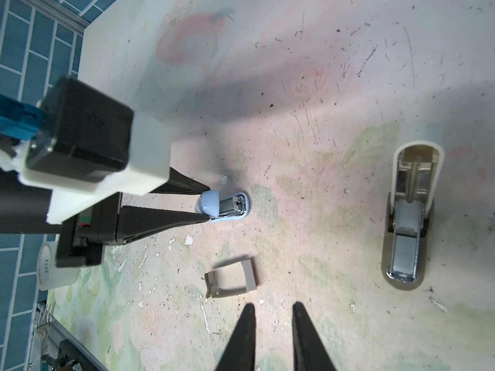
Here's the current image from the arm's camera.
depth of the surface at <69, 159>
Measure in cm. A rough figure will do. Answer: The surface at <69, 159> sits about 8 cm away.
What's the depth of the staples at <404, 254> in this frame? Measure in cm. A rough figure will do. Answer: It's 13 cm away.
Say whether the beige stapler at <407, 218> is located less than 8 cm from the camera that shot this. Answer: nope
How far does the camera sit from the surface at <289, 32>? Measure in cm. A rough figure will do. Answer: It's roughly 24 cm from the lens.
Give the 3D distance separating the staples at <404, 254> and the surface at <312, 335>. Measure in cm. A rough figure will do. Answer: ~11 cm
